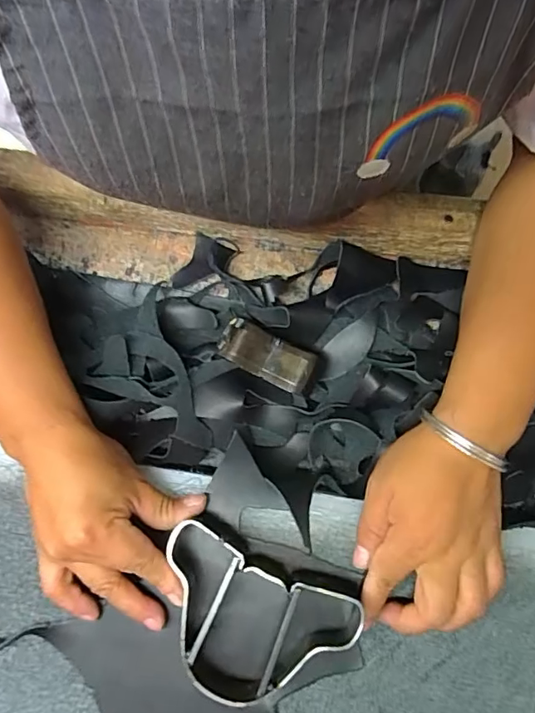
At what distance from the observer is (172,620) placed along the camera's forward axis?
1.146 ft

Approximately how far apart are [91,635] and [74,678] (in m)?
0.029

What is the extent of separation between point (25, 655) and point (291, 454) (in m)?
0.234

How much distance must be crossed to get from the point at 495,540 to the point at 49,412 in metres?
0.307

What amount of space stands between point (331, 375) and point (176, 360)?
122mm

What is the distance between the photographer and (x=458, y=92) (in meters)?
0.223

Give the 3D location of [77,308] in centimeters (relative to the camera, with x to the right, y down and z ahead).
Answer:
(-15.7, -3.9, 41.7)

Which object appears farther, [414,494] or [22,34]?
[414,494]

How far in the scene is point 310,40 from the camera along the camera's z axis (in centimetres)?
19.2

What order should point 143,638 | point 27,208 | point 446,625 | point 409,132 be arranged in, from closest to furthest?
point 409,132, point 446,625, point 143,638, point 27,208

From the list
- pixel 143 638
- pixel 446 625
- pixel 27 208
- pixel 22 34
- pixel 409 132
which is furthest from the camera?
pixel 27 208

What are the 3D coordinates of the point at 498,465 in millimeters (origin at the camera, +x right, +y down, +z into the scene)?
(149, 71, 326)

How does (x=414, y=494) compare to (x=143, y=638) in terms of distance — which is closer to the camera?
(x=414, y=494)

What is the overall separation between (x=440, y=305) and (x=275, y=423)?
0.526 feet

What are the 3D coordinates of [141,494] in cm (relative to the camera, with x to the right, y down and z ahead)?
(-8.5, 9.3, 34.1)

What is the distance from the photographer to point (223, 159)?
0.247 meters

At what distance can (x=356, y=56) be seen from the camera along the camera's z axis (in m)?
0.200

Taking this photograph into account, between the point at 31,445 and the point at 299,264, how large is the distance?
0.243 m

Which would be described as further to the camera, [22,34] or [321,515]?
[321,515]

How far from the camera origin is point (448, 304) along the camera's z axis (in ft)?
1.302

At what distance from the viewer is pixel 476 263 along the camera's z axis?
346 millimetres

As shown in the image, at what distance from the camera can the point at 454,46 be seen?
7.97 inches

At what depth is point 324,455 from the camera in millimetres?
397
